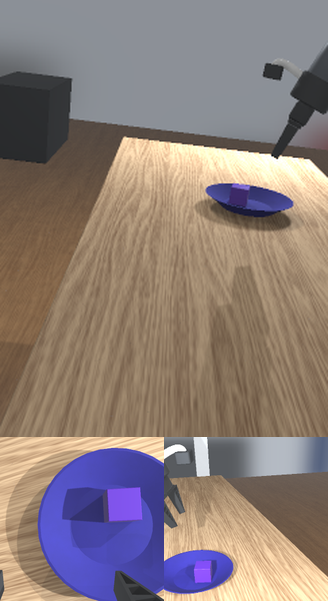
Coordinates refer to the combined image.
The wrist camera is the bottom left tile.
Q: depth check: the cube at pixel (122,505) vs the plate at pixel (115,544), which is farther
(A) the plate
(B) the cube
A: A
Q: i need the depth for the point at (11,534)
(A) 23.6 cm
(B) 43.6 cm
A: A
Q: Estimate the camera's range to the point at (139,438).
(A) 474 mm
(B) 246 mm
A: B
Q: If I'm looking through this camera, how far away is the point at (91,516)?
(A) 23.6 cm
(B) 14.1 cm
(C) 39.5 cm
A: A
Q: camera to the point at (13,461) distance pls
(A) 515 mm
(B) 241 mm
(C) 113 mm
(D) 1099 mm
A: B
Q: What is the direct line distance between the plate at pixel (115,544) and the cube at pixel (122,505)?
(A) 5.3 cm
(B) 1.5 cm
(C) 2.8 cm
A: A
